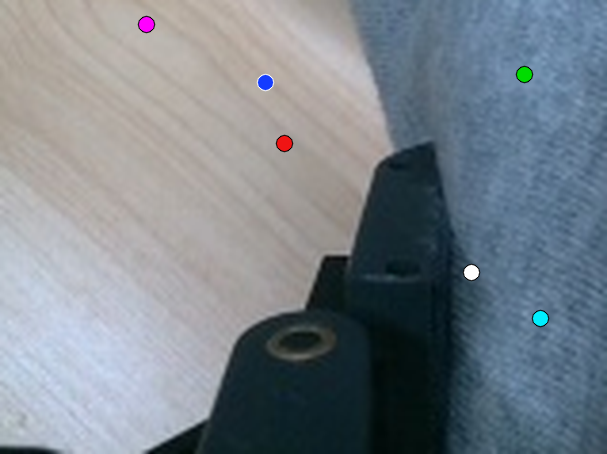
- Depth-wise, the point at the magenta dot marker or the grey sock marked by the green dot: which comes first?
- the grey sock marked by the green dot
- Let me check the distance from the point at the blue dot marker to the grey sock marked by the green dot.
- 142 mm
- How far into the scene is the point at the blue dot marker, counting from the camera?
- 211 mm
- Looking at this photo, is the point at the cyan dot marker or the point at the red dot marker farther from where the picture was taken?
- the point at the red dot marker
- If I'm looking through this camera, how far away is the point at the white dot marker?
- 80 mm
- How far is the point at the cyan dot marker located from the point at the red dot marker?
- 135 mm
